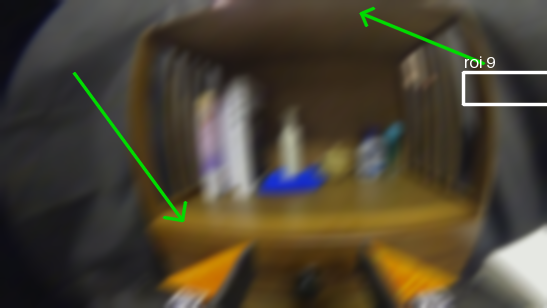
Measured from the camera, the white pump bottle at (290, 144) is 19.3 inches away.
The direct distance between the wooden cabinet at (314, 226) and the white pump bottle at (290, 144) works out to 10.2 inches.
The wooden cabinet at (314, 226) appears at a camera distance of 10.6 inches.
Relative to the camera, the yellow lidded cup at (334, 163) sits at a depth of 18.9 inches.
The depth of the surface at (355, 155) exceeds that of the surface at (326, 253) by 12.4 inches.
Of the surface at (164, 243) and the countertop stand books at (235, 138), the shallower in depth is the surface at (164, 243).
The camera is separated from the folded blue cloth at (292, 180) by 17.4 inches.
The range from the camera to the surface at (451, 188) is 11.1 inches.
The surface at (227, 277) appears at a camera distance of 3.8 inches.
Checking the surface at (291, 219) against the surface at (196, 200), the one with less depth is the surface at (291, 219).
